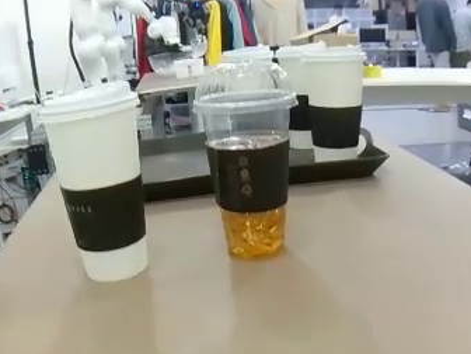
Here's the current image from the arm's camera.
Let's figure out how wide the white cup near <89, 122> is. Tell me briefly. 68 mm, roughly.
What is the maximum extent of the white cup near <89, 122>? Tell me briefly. Probably 171 mm.
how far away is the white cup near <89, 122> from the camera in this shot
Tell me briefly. The camera is 388 mm from the white cup near <89, 122>.
